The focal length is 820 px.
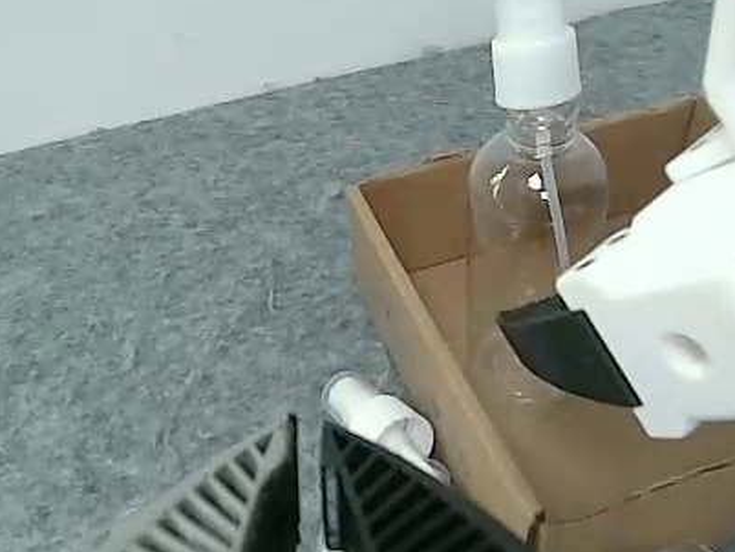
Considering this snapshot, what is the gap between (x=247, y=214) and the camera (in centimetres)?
47.0

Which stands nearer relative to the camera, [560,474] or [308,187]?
[560,474]

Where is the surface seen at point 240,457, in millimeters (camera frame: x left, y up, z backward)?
(18, -26, -117)

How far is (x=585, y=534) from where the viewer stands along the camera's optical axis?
23.9cm

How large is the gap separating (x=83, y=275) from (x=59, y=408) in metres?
0.091

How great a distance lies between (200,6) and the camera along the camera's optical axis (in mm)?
549

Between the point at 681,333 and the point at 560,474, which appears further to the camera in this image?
the point at 560,474

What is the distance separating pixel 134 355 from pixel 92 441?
0.051 meters

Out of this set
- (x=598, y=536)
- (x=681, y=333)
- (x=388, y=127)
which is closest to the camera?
(x=681, y=333)

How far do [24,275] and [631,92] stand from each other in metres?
0.377

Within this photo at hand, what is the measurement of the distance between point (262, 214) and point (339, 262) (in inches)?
2.48

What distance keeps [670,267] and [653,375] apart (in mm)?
27

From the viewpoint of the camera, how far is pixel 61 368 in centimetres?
39.7

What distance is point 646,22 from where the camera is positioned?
23.14 inches

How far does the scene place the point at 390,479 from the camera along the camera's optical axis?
113 millimetres

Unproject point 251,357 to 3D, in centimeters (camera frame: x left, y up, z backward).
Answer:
(5.5, -3.8, -38.9)

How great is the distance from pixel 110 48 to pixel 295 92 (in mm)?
123

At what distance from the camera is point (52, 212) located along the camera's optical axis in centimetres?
48.6

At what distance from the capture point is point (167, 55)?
56.4 centimetres

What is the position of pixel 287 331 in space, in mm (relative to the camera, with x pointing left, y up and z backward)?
(39, -27, -400)

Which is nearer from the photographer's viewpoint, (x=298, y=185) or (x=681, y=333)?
(x=681, y=333)

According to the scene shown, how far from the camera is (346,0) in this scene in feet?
1.876

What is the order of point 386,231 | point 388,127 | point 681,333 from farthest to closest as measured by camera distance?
point 388,127 > point 386,231 > point 681,333
